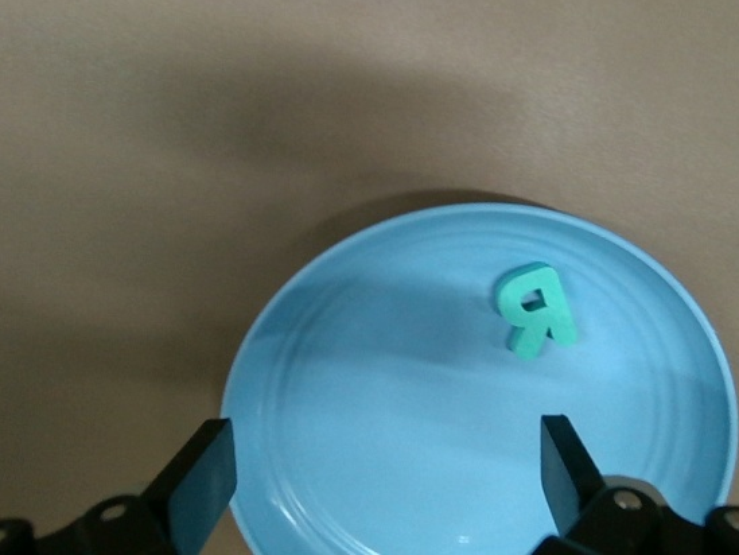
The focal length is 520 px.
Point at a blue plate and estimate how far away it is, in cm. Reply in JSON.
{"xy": [382, 407], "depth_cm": 21.5}
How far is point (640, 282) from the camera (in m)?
0.19
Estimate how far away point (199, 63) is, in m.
0.19
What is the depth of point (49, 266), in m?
0.21
